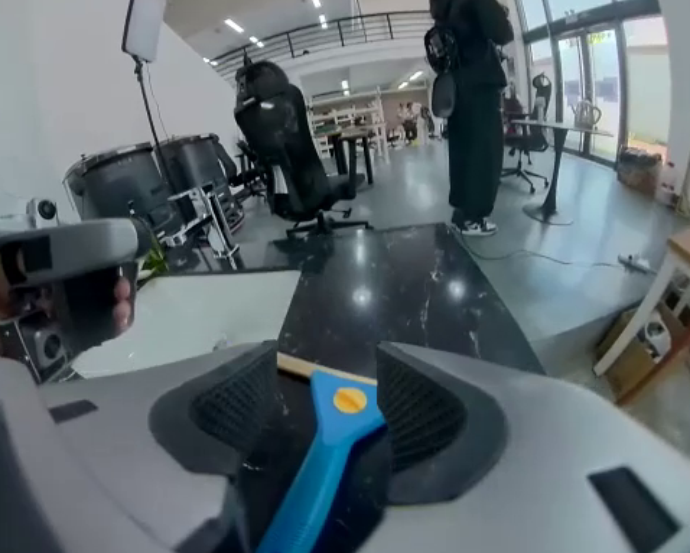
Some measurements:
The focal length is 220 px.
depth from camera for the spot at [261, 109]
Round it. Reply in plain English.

Maybe 31in.

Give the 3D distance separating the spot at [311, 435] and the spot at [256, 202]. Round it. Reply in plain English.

Just about 135in.

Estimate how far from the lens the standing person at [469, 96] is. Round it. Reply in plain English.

Around 34in.

